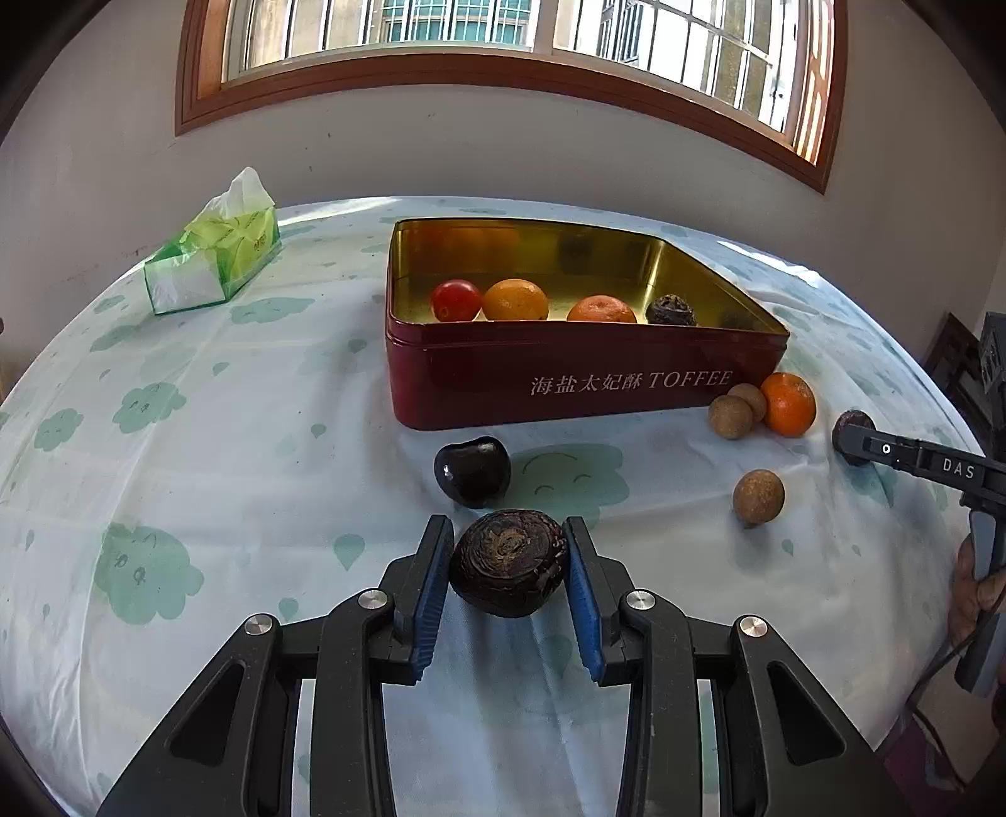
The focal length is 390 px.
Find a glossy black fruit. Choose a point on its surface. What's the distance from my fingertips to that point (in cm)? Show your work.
Where the fingertips would meet: pixel (504, 526), depth ≈ 13.1 cm
Glossy black fruit: pixel (473, 470), depth ≈ 13.3 cm
Forward = object depth - fingertip depth = 13.3 - 13.1 = 0.2 cm
Right of the fingertips ≈ -1.0 cm
Down from the fingertips ≈ -1.9 cm
Distance = √(forward² + right² + down²) = √(0.2² + (-1.0)² + (-1.9)²) = 2.2 cm
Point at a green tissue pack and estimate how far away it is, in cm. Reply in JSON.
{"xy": [214, 252], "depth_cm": 22.3}
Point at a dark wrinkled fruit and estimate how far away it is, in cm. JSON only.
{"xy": [671, 312], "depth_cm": 24.6}
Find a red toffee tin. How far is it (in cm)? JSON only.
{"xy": [585, 378], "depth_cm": 16.9}
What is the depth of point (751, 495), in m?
0.139
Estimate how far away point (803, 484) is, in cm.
16.3
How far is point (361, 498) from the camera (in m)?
0.139
